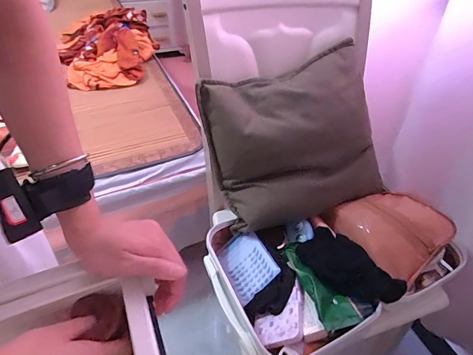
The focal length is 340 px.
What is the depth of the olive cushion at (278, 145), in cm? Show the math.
Edge pixels: (210, 160), (369, 115)
Real size: about 34.1 cm
Size in the image = sqrt((369 - 210)^2 + (160 - 115)^2) = 165 px
Distance from the camera = focal length * real size / size in the image = 340 * 34.1 / 165 = 70.3 cm
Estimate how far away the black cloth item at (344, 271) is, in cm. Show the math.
Edge pixels: (313, 230), (399, 299)
Real size: about 20.6 cm
Size in the image = sqrt((399 - 313)^2 + (299 - 230)^2) = 110 px
Distance from the camera = focal length * real size / size in the image = 340 * 20.6 / 110 = 63.7 cm
